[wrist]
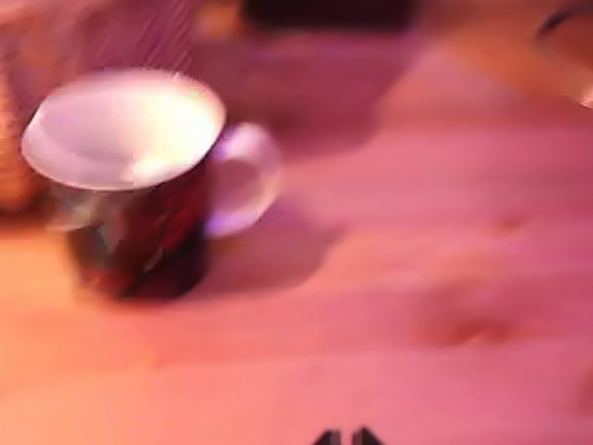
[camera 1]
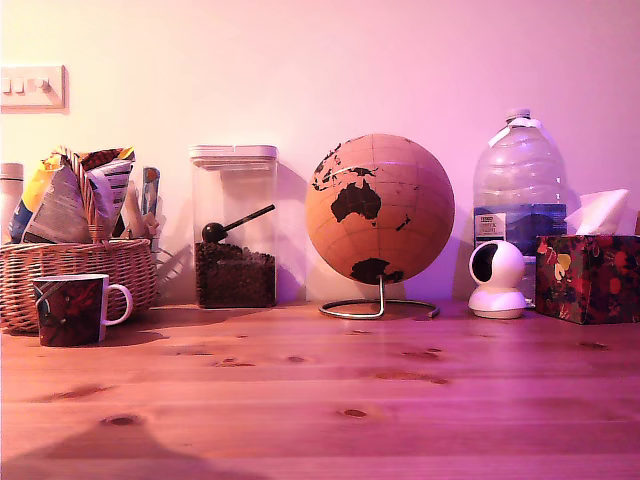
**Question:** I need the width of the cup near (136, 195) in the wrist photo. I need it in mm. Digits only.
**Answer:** 98

